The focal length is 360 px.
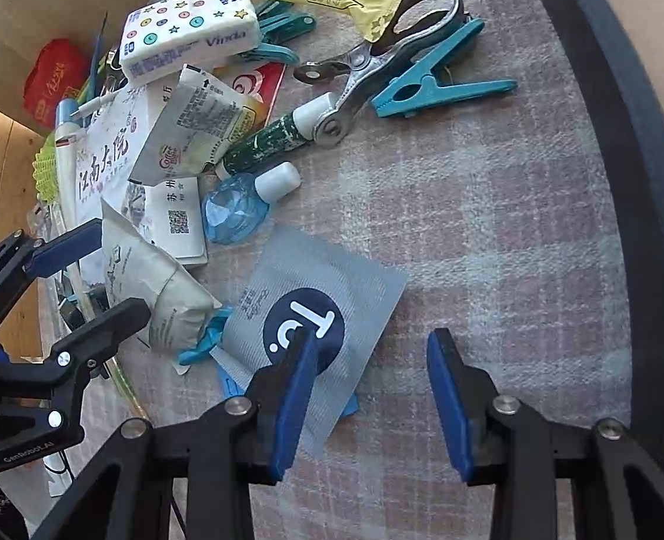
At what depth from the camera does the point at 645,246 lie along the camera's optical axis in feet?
0.22

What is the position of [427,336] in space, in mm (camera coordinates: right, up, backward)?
(34, -25, -127)

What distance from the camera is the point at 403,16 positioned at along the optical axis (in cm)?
13.5

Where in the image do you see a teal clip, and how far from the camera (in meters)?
[435, 83], 0.114 meters

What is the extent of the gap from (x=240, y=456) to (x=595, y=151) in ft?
0.45

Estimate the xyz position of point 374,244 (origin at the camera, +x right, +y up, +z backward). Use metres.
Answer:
(0.016, 0.010, -0.139)

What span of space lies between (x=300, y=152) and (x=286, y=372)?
0.10 metres

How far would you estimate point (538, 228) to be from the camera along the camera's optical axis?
107mm

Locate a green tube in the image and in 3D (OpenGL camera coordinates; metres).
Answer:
[276, 139], at (-0.025, 0.057, -0.151)

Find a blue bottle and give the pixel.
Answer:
[241, 206]

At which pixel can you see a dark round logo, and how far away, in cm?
(312, 315), 14.1 cm

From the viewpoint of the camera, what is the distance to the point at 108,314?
141 millimetres

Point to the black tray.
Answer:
[635,133]

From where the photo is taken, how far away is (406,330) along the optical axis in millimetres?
132

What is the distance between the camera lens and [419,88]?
0.12m

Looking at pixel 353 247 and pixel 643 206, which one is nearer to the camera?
pixel 643 206

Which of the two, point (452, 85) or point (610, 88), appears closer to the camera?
point (610, 88)

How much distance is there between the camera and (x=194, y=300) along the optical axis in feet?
0.50

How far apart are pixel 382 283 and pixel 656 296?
9.1cm

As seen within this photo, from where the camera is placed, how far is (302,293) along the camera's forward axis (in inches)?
5.74

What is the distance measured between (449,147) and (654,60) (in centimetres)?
9.5

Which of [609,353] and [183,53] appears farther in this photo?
[183,53]

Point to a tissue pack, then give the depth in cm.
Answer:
[191,30], 13.9 cm
